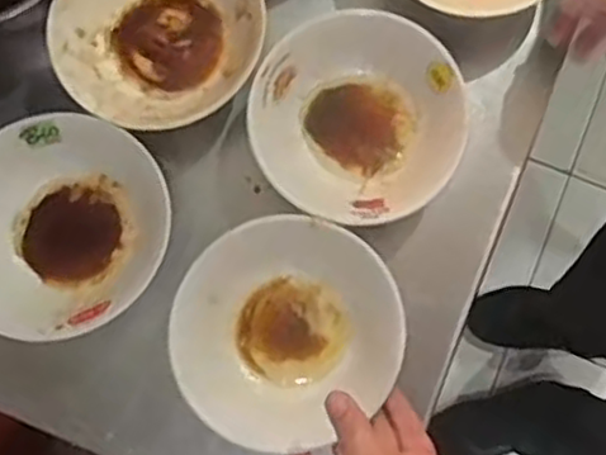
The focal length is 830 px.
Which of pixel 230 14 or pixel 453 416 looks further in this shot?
pixel 453 416

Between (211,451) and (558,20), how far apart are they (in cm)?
41.1

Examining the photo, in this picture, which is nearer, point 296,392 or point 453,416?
point 296,392

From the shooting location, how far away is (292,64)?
2.030 feet

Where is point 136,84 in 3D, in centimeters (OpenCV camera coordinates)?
(-13.0, -11.2, 64.8)

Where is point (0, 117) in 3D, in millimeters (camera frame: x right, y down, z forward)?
(-248, -91, 694)

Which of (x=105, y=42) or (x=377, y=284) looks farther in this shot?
(x=105, y=42)

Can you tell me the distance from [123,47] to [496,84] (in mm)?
297

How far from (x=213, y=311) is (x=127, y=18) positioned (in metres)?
0.24

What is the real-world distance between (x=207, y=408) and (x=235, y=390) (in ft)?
0.08

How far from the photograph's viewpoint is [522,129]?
643 millimetres

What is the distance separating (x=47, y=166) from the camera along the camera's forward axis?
62.6 cm

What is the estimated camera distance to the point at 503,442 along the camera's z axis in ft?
4.46

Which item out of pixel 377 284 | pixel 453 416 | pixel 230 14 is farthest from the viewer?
pixel 453 416

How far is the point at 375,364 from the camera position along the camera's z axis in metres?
0.57

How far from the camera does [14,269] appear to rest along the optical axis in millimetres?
629

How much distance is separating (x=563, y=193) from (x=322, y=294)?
3.204 ft

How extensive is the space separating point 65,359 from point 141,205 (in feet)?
0.41

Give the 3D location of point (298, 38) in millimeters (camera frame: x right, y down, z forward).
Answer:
(-3, -141, 609)

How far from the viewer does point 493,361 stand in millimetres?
1467

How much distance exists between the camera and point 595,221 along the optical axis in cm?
146.7

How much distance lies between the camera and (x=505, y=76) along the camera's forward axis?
0.64m

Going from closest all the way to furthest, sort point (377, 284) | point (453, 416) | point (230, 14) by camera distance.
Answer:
point (377, 284) < point (230, 14) < point (453, 416)
